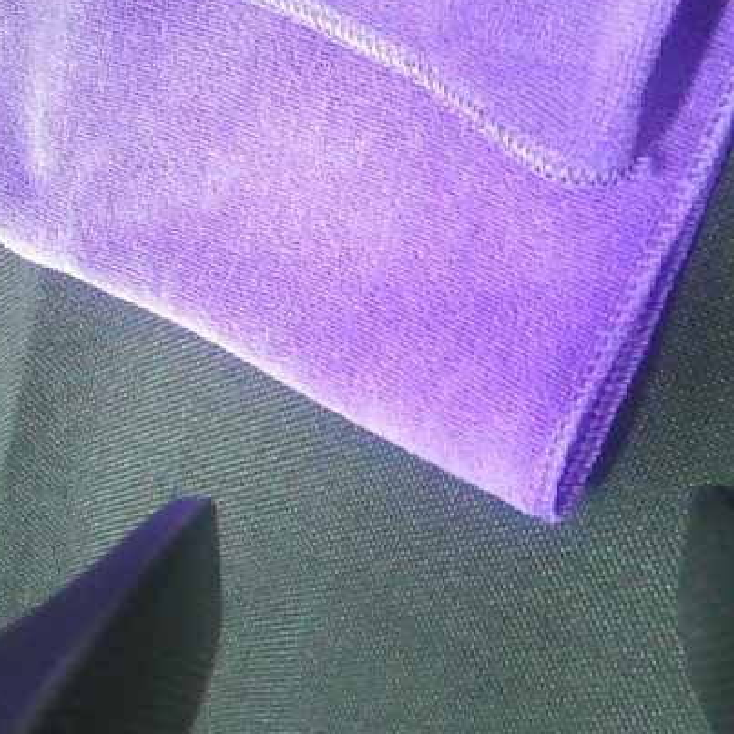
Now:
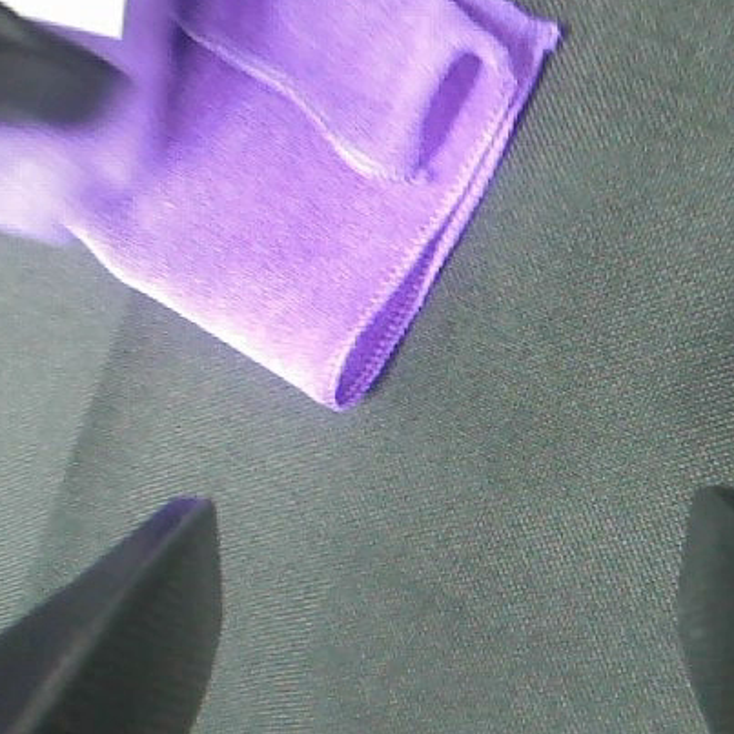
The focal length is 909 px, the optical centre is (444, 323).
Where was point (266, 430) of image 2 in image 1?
[216, 436]
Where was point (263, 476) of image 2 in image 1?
[217, 490]
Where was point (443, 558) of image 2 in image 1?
[438, 596]
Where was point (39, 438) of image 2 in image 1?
out of view
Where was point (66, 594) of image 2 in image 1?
on the gripper
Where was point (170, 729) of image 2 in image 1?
on the gripper
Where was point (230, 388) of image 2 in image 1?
[169, 385]
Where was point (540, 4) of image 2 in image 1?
out of view
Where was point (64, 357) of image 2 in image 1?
out of view
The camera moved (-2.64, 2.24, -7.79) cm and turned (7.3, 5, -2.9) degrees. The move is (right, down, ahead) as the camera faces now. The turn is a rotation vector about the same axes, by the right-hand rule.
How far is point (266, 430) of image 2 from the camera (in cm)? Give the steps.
Match in image 1: (216, 436)
Lens distortion: small
Corrected for the turn = (216, 436) rotated by (-7.3, -5, 2.9) degrees = (114, 546)
Parallax in x = 114 - 266 = -152 px
Pixels from centre = 114 - 444 = -330 px
Depth = (focal length * move right - pixels from centre * move ahead) / parallax = (909 * (-2.64) - (-330) * (-7.79)) / (-152) = (-2399.76 - 2570.7) / (-152) = -4970.46 / (-152) = 32.7 cm
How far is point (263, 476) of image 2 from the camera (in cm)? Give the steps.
Match in image 1: (217, 490)
Lens distortion: small
Corrected for the turn = (217, 490) rotated by (-7.3, -5, 2.9) degrees = (110, 605)
Parallax in x = 110 - 263 = -153 px
Pixels from centre = 110 - 444 = -334 px
Depth = (focal length * move right - pixels from centre * move ahead) / parallax = (909 * (-2.64) - (-334) * (-7.79)) / (-153) = (-2399.76 - 2601.86) / (-153) = -5001.62 / (-153) = 32.7 cm
